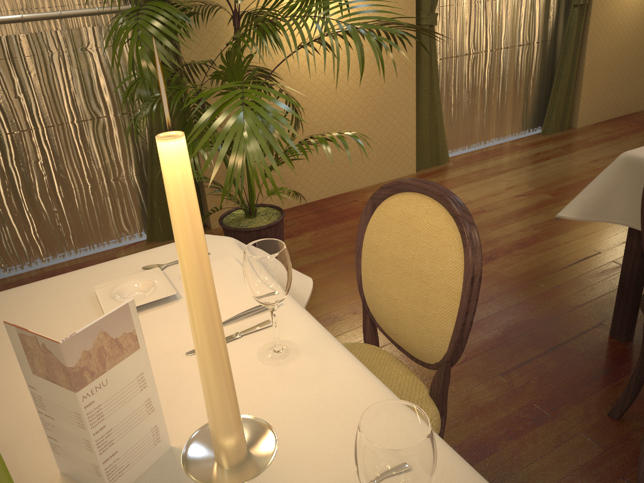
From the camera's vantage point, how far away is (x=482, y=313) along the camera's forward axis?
8.16 ft

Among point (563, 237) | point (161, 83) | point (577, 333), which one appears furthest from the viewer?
point (563, 237)

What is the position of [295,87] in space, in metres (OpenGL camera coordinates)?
(-0.16, 0.97, -3.52)

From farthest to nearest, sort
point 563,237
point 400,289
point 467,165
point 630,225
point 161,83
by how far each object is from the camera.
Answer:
point 467,165
point 563,237
point 630,225
point 400,289
point 161,83

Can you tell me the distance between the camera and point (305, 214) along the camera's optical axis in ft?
12.1

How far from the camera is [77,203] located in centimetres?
327

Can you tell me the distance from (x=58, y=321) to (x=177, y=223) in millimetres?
1071

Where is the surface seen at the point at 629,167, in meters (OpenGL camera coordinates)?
(1.10, 0.26, -1.99)

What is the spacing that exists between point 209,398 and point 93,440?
0.47 metres

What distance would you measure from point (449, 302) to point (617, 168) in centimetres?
117

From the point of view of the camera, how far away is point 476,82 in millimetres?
4498

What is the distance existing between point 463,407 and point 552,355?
481 mm

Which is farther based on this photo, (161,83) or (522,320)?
(522,320)

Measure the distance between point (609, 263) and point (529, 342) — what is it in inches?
33.5

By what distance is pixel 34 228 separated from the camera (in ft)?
10.5

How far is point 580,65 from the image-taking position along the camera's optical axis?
485 cm

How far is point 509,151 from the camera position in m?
4.57

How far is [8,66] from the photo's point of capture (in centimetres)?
289

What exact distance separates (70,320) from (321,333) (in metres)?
0.57

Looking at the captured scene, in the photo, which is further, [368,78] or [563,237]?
[368,78]

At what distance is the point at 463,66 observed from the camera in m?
4.39

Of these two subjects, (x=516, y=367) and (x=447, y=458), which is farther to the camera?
(x=516, y=367)

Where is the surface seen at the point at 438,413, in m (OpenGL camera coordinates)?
(0.28, -0.41, -1.33)
